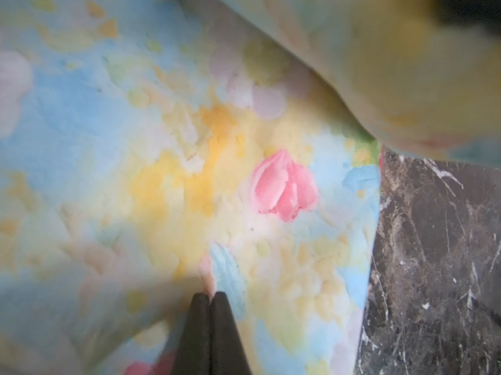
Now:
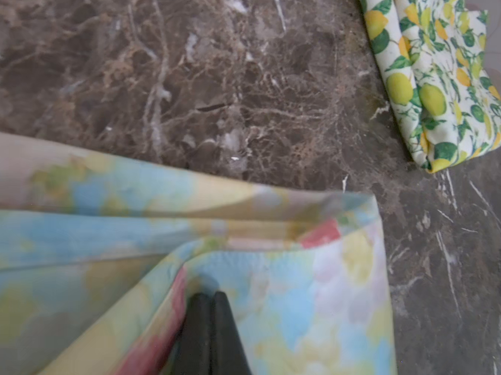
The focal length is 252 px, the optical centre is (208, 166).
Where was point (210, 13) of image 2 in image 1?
out of view
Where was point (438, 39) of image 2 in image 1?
out of view
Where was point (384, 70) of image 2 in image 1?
out of view
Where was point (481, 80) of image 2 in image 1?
out of view
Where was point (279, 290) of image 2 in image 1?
out of view
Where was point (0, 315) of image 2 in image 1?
out of view
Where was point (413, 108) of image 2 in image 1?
out of view
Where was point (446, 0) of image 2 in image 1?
out of view
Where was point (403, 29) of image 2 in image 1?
out of view
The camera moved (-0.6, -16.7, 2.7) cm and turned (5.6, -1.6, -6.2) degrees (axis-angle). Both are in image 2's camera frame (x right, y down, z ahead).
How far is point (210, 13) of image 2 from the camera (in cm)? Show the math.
Same point in image 1: out of view, so can't triangulate
Depth ≈ 13.8 cm
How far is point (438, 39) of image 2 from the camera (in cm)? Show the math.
Same point in image 1: out of view, so can't triangulate
Depth ≈ 24.9 cm
